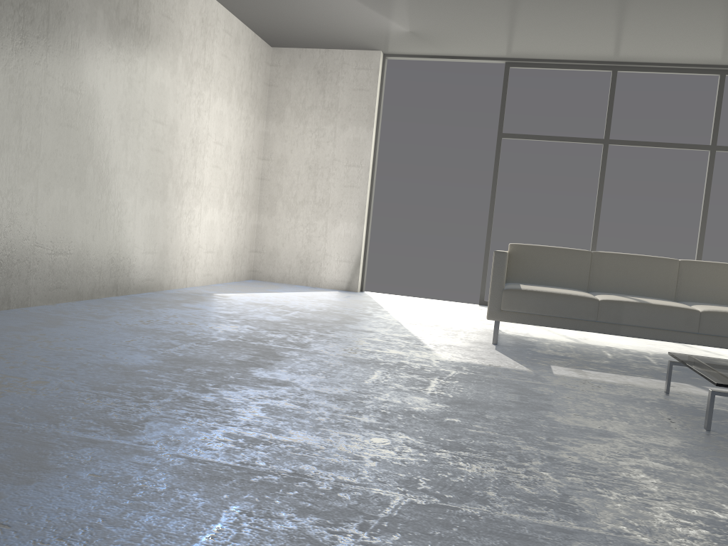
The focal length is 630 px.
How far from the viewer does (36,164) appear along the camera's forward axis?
143 inches

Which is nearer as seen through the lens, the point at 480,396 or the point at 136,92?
the point at 480,396

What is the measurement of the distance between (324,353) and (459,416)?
1.06m

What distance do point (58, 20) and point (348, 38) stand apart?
3078 mm

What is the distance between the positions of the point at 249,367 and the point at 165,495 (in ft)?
4.33

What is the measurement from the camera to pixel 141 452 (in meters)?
1.63

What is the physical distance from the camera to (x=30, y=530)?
1187 millimetres

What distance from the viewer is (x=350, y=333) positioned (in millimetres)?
3889

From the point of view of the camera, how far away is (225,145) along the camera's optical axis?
5926 millimetres

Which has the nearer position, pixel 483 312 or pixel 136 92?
pixel 136 92

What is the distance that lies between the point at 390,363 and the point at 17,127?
2.41 meters

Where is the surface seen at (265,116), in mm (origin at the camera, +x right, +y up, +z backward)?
(-1057, 1682, -6765)

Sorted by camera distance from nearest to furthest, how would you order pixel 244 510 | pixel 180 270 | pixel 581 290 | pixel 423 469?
pixel 244 510 → pixel 423 469 → pixel 581 290 → pixel 180 270

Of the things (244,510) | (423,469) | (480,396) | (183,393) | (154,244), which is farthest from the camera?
(154,244)

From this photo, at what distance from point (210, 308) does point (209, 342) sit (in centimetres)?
125

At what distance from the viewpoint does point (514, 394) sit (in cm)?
267

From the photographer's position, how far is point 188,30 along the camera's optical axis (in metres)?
5.07

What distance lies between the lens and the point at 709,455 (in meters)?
2.08

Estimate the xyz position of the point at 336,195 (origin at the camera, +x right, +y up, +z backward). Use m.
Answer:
(-0.29, 0.81, -6.63)

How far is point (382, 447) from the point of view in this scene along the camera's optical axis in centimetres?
184

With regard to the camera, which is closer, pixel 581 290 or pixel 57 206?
pixel 57 206

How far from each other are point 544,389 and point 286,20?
14.4 feet

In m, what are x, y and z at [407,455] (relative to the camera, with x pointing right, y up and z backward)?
(0.12, -0.52, -1.80)
